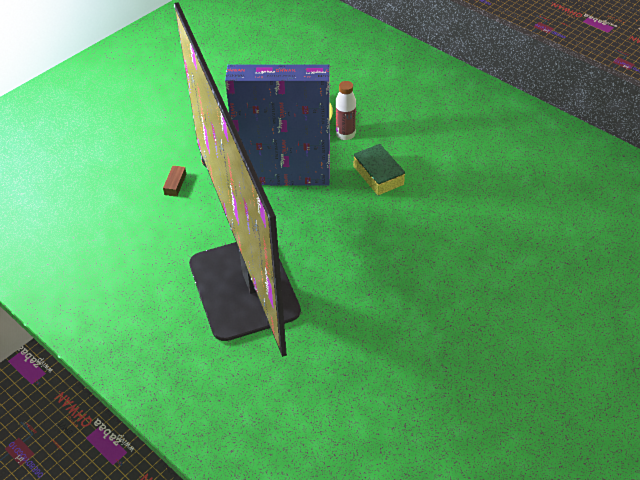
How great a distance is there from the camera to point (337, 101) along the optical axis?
5.930 feet

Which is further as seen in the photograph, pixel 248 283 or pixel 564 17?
pixel 564 17

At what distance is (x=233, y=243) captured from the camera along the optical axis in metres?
1.66

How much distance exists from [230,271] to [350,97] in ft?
1.55

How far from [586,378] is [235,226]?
2.188 feet

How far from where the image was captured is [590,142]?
185.7 cm

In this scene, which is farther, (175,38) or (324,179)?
(175,38)

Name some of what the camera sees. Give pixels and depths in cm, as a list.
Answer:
- box (283, 120): 164.4 cm
- block (174, 181): 176.3 cm

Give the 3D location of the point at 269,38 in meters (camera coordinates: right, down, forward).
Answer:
(-0.129, -0.515, 2.131)

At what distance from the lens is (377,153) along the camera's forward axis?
1.79 metres

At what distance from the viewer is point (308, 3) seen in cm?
223.3

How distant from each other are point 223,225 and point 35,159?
47.7 centimetres

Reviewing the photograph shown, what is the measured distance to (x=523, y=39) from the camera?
1.89 meters

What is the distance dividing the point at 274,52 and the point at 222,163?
795 mm

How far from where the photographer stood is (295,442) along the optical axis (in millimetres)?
1384

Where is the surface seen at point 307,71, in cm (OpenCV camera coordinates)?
(-2.4, -32.1, 158.8)

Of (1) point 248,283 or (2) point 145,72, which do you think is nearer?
(1) point 248,283

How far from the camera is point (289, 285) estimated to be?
159.0cm
